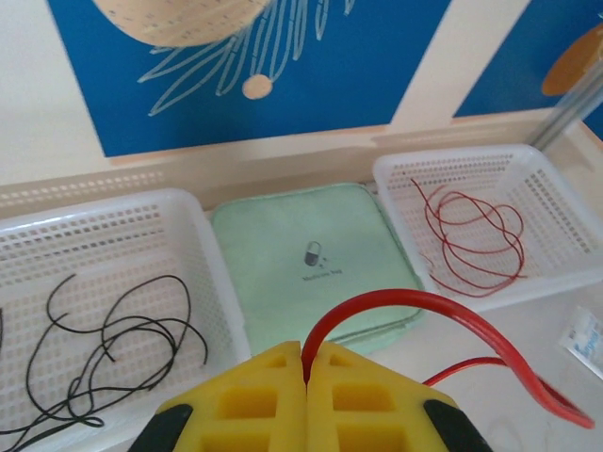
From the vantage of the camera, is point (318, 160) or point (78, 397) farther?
point (318, 160)

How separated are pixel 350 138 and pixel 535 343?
1.411ft

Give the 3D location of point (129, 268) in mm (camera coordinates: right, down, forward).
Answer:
(-238, 60, 508)

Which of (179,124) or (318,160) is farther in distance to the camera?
(318,160)

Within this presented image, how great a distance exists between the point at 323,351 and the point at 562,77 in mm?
765

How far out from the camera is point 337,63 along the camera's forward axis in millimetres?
455

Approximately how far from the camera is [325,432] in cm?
5.6

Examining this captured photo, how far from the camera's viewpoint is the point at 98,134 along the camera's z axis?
42.5 centimetres

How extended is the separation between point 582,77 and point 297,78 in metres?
0.554

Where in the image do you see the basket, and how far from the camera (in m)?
[556, 202], 0.636 m

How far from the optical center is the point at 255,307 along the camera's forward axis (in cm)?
42.6

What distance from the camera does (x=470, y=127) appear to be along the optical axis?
26.63 inches

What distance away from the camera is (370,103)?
536 mm

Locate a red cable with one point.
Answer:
[415,298]

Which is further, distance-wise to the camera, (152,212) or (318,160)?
(318,160)

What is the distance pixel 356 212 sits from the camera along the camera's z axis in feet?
1.745

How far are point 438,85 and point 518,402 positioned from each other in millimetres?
471

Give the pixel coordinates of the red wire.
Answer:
[395,297]

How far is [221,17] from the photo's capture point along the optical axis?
360mm

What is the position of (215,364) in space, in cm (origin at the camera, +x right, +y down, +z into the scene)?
(-10.6, 17.1, 45.2)
